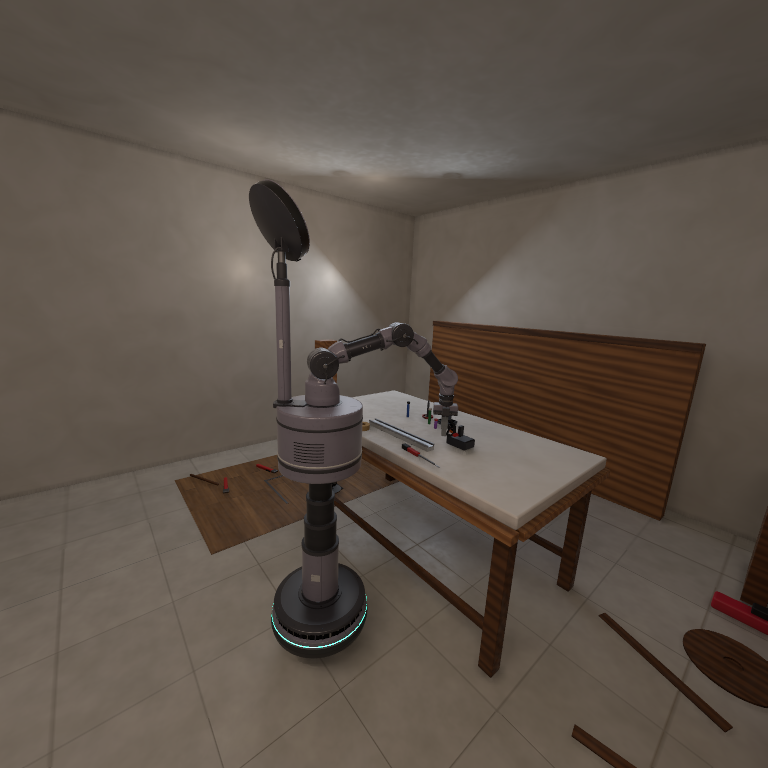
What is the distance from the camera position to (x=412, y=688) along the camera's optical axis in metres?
1.48

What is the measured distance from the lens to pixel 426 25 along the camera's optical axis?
1.47 meters

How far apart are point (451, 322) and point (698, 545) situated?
2.82 m

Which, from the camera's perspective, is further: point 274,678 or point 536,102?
point 536,102

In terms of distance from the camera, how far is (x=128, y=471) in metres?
3.15

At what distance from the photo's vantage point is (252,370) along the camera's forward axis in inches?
145.39

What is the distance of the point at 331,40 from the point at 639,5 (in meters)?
1.23

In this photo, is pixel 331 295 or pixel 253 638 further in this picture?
pixel 331 295

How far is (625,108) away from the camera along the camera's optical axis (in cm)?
200.4

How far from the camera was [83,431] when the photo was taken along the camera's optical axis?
9.497 feet

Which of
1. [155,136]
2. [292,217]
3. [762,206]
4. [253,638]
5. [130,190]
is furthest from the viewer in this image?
[130,190]

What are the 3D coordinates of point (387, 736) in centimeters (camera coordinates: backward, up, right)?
(-131.2, -131.1, 1.3)

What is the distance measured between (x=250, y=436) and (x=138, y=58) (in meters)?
3.02

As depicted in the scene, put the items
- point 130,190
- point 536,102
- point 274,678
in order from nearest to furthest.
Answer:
point 274,678, point 536,102, point 130,190

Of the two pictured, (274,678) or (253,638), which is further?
(253,638)

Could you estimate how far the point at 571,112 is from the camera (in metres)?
2.07

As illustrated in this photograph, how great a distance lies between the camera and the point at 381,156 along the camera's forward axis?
2.80m

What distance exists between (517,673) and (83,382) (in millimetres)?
3508

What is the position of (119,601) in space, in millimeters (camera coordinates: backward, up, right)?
(-1835, -1132, -1376)

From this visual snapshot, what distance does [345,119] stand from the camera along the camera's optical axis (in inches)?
88.79

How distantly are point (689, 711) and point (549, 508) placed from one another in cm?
98.3

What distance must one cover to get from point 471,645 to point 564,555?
2.444 ft

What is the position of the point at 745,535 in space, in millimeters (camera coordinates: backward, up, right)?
(-2572, -1105, 2636)
